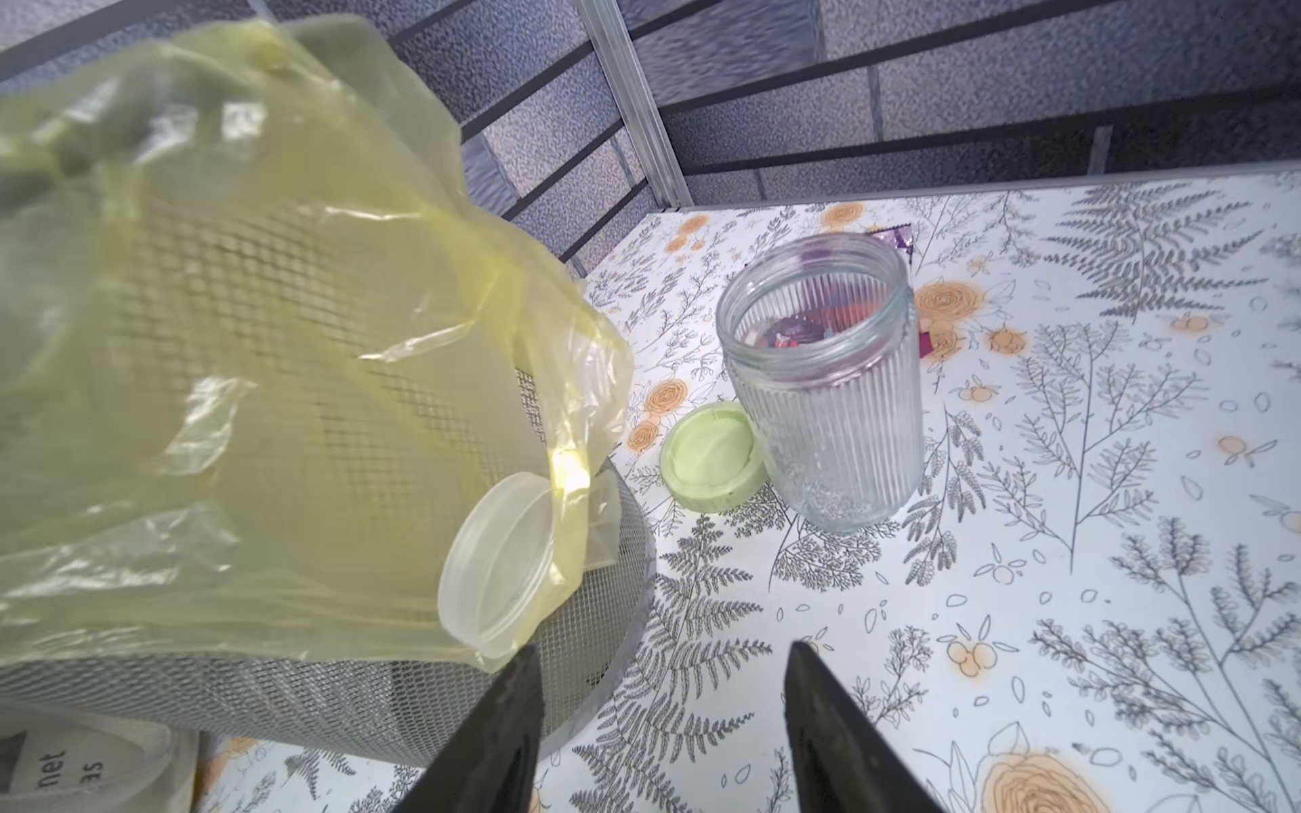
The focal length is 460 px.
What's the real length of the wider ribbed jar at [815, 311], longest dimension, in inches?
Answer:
5.4 inches.
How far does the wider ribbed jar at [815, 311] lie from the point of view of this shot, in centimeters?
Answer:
21.3 centimeters.
